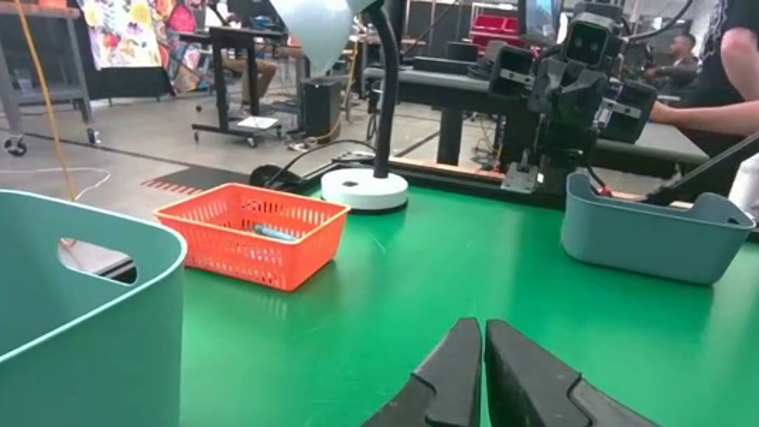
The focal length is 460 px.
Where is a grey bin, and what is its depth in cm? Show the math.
Location: (669, 242)
Edges: (564, 215), (741, 245)
Size in pixels = √((741 - 564)² + (245 - 215)²) = 180 px
Physical size ≈ 19.0 cm
Distance from the camera = focal length × physical size / size in pixels = 460 × 19.0 / 180 = 48.6 cm
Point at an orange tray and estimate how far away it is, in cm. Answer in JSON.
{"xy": [226, 241], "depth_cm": 41.2}
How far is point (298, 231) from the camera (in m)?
0.50
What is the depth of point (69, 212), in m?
0.29
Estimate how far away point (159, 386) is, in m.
0.24
